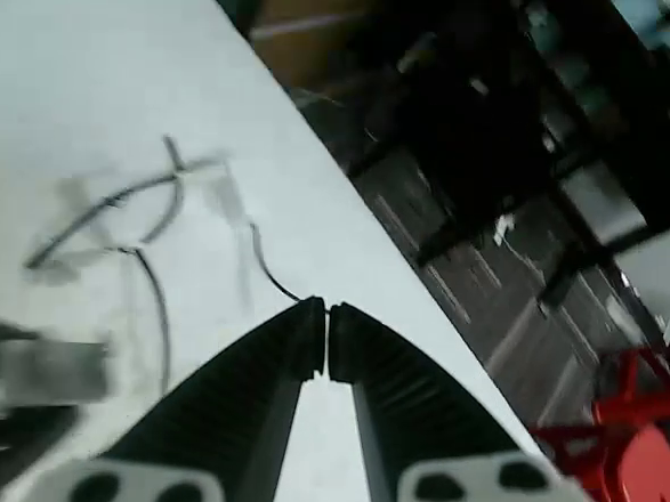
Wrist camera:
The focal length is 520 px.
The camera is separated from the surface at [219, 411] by 0.09 m.
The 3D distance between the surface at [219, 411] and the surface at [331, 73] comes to 1.50 m.
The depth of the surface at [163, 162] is 0.44 m.
